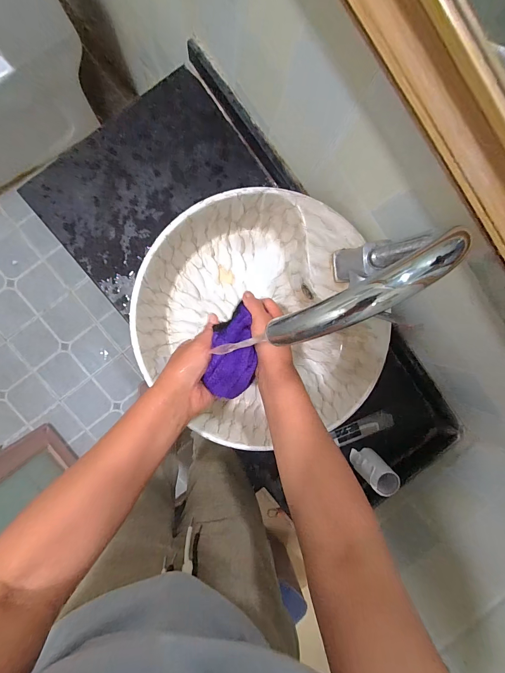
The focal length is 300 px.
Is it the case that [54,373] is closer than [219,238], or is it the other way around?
[219,238]

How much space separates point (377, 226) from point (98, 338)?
3.555ft

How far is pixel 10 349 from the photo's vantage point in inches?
44.84

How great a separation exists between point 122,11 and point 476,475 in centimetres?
126.8

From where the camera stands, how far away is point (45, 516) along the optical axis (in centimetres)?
25.5

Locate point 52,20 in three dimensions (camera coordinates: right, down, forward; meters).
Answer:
(-0.475, -0.751, 0.713)

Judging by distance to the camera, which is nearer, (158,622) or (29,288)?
(158,622)

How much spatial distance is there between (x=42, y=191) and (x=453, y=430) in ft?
2.988

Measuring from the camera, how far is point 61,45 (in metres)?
0.763

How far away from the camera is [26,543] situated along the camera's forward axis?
0.799ft

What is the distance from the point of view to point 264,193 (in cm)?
44.6

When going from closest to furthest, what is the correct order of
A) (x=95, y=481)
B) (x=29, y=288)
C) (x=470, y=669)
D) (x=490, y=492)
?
(x=95, y=481)
(x=470, y=669)
(x=490, y=492)
(x=29, y=288)

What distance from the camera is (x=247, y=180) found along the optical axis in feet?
1.934

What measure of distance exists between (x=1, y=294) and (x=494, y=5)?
2298 mm

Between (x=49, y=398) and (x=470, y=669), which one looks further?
(x=49, y=398)

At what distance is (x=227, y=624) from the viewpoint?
13.22 inches

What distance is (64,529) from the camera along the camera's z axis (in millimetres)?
254

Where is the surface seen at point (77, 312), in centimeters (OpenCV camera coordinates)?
(-66.5, -9.4, 115.4)

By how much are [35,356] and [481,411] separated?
1.368 meters

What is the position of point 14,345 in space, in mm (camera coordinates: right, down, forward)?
(-893, 33, 1138)

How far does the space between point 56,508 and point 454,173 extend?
1.407 ft

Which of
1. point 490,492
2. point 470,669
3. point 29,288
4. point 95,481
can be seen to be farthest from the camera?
point 29,288

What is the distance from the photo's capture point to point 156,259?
451mm
